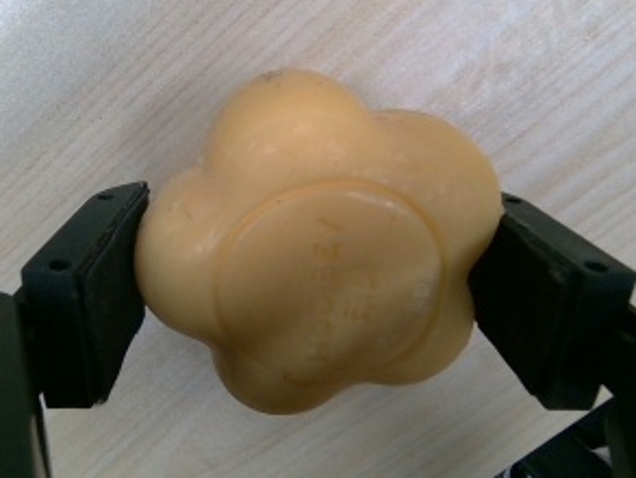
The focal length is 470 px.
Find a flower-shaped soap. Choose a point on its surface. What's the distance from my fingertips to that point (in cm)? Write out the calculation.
Where the fingertips would meet: pixel (313, 225), depth ~ 11.2 cm
Flower-shaped soap: pixel (313, 237), depth ~ 7.4 cm
Forward = object depth - fingertip depth = 7.4 - 11.2 = -3.8 cm
Right of the fingertips ~ -0.3 cm
Down from the fingertips ~ 0.1 cm
Distance = sqrt(forward**2 + right**2 + down**2) = sqrt((-3.8)**2 + (-0.3)**2 + 0.1**2) = 3.8 cm
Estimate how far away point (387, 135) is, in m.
0.076
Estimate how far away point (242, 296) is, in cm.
7.6
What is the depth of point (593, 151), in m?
0.119
